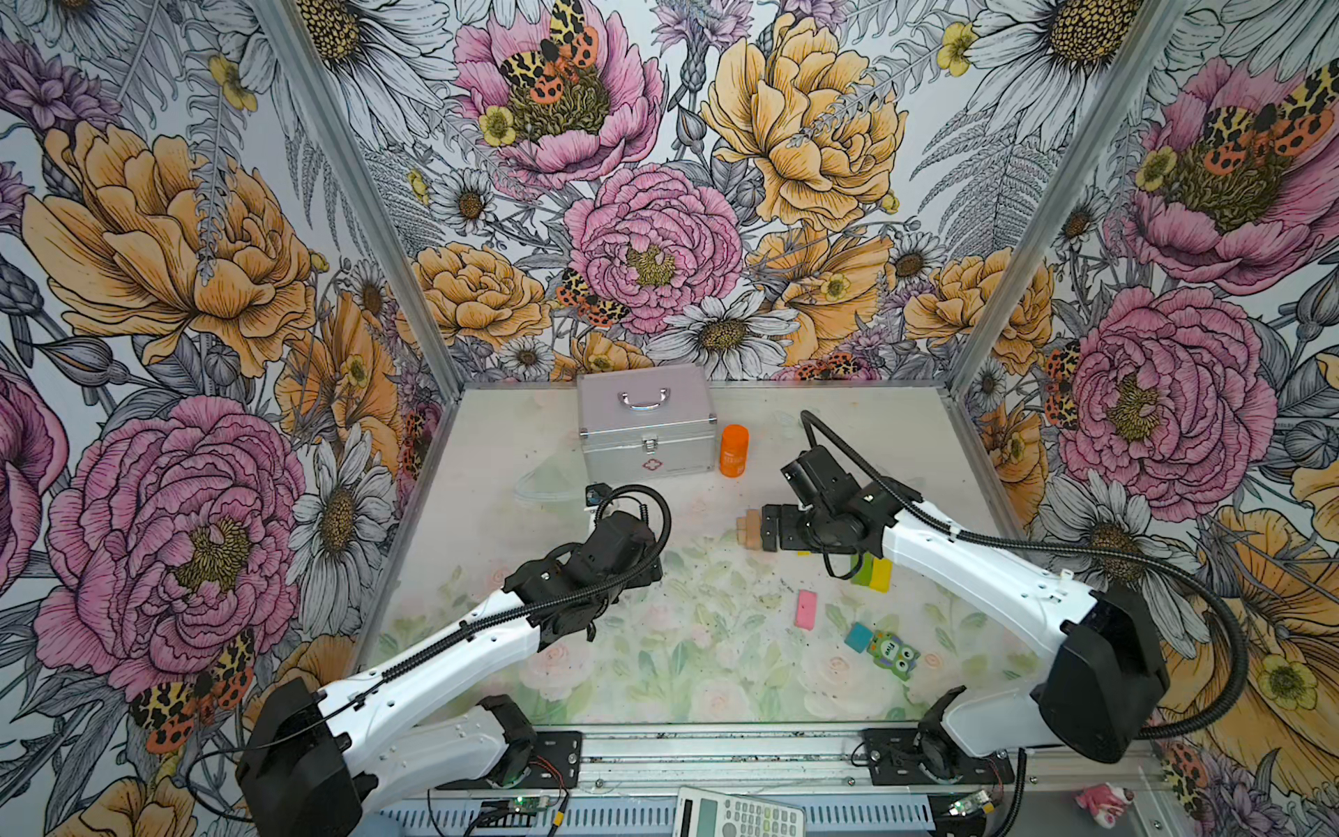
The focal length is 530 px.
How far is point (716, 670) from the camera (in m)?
0.836
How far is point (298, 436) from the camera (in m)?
0.776
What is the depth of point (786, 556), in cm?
96.7
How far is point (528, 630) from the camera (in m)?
0.518
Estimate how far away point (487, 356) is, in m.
1.216
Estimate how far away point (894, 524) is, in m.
0.557
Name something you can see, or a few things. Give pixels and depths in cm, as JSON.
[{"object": "orange cylinder bottle", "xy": [734, 439], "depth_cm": 102.4}, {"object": "silver aluminium case", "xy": [652, 421], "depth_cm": 96.4}, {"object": "teal cube block", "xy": [857, 637], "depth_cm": 86.9}, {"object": "pink rectangular block", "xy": [806, 605], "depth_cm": 90.5}]
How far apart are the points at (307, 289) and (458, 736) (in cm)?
66.5
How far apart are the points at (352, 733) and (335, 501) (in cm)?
55.4
